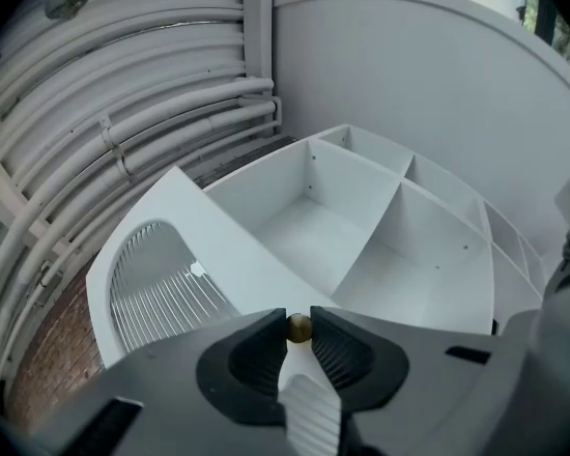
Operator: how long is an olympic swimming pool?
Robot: 50 metres
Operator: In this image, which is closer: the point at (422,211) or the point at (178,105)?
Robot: That's the point at (422,211).
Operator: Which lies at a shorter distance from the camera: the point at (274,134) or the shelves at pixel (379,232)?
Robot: The nearer one is the shelves at pixel (379,232).
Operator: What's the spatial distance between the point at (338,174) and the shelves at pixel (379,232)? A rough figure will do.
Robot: approx 25cm
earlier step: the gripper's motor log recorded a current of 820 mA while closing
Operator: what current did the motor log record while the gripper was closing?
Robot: 820 mA
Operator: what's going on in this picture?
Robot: a wide-angle view past a gripper shows a white shelf unit with open compartments lying on a brick-patterned floor, next to a wall with pipes running along it.
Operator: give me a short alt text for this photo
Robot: gripper view of a white compartment unit beside a wall lined with pipes.
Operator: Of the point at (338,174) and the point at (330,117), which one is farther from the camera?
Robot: Farther: the point at (330,117)
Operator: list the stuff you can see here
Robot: a white unit with open compartments, a white panel with a slatted section, pipes, pale walls, a reddish-brown floor, a small round brownish object and a dark gripper.
